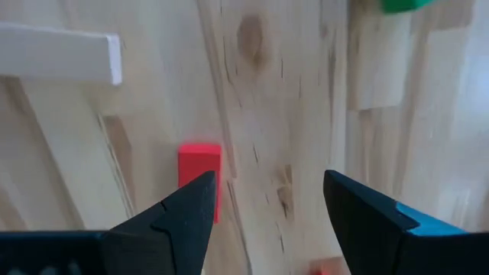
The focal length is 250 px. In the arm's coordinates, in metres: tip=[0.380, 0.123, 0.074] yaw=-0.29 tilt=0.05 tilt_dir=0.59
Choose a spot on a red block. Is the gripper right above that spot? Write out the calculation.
Red block: pixel (199, 155)
Spot straight below the gripper: (260, 128)
Offset right in the picture ≈ -0.044 m
Offset up in the picture ≈ -0.016 m
Picture right, in the arm's axes = (cos(yaw), sin(yaw)) = (cos(-0.29), sin(-0.29)) = (0.958, -0.286)
Picture up, in the arm's axes = (-sin(yaw), cos(yaw)) = (0.286, 0.958)
Move = offset right · picture right + offset up · picture up = -0.044 · (0.958, -0.286) + (-0.016) · (0.286, 0.958) = (-0.047, -0.003) m
Target = tip + move = (0.380, 0.123) + (-0.047, -0.003) = (0.333, 0.120) m
Distance to move = √((-0.047)² + (-0.003)²) = 0.047 m
Lined up (within 0.02 m)? 0.047 ≥ 0.02, so no
